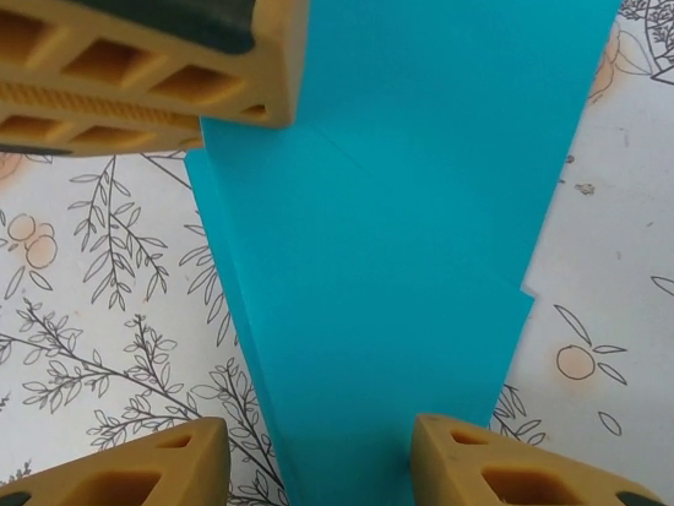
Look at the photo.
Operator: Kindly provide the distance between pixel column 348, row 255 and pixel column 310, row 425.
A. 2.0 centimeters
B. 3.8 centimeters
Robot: B.
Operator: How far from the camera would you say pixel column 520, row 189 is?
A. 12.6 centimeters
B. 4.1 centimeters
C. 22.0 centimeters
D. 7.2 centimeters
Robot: A.
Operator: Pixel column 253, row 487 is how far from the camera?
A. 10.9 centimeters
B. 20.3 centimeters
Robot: A.
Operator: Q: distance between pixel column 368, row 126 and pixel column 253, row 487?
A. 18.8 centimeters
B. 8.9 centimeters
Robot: B.
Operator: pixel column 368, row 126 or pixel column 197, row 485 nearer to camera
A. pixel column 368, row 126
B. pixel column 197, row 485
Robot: B.
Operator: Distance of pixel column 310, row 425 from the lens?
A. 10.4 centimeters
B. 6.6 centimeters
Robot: A.
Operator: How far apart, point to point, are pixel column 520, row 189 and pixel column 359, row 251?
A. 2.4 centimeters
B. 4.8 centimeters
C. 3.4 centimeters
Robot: B.
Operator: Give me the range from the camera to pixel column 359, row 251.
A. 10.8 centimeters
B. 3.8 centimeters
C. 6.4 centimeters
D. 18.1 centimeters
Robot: A.
